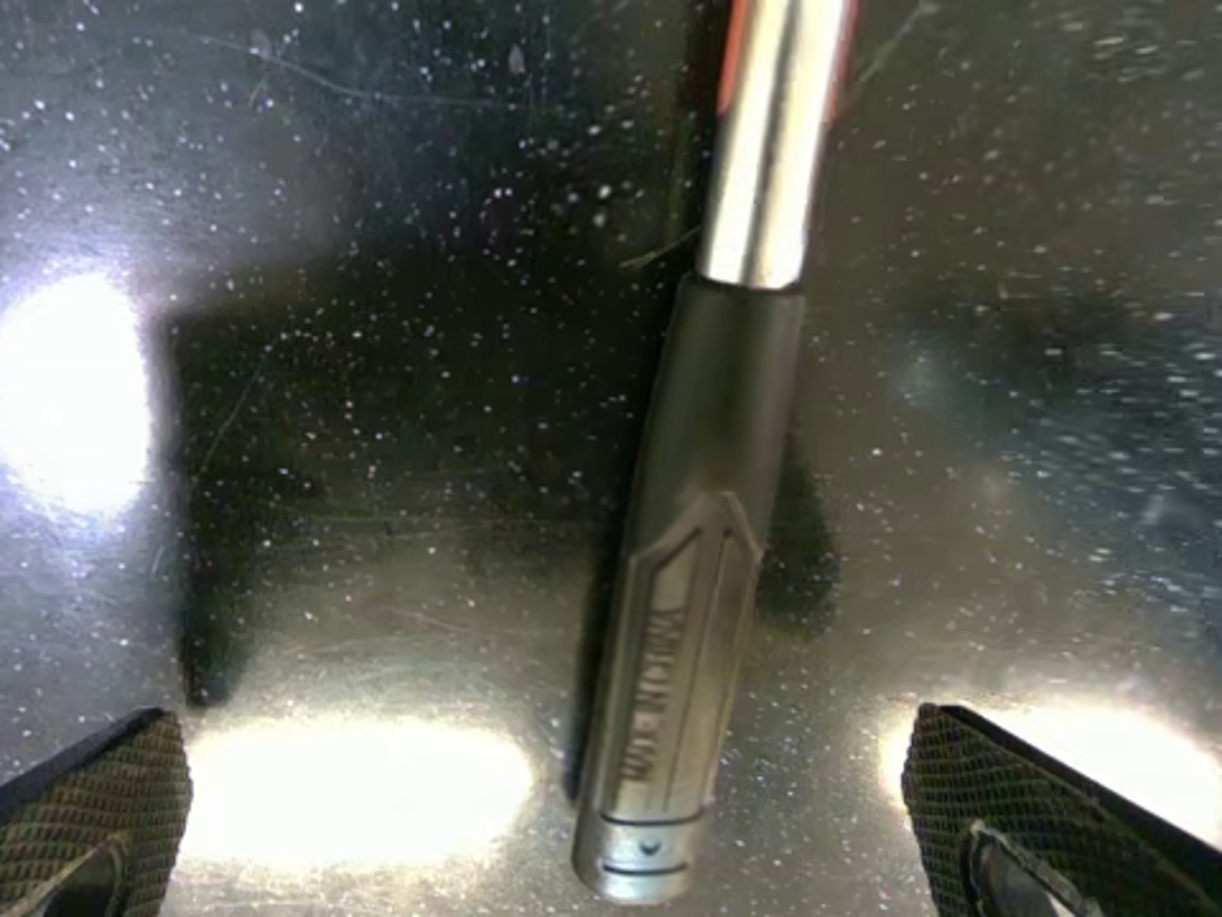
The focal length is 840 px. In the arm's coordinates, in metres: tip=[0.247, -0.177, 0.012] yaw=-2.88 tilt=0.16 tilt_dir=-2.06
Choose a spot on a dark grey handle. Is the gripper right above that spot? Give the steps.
Dark grey handle: at (681, 640)
Spot straight below the gripper: (543, 676)
Offset right in the picture ≈ 0.015 m
Offset up in the picture ≈ 0.010 m
Picture right, in the arm's axes = (cos(yaw), sin(yaw)) = (cos(-2.88), sin(-2.88)) = (-0.966, -0.259)
Picture up, in the arm's axes = (-sin(yaw), cos(yaw)) = (0.259, -0.966)
Move = offset right × picture right + offset up × picture up = 0.015 × (-0.966, -0.259) + 0.010 × (0.259, -0.966) = (-0.012, -0.014) m
New position = tip + move = (0.247, -0.177) + (-0.012, -0.014) = (0.235, -0.191) m
Length of the move = √((-0.012)² + (-0.014)²) = 0.018 m
Lined up (within 0.02 m)? 0.018 < 0.02, so yes
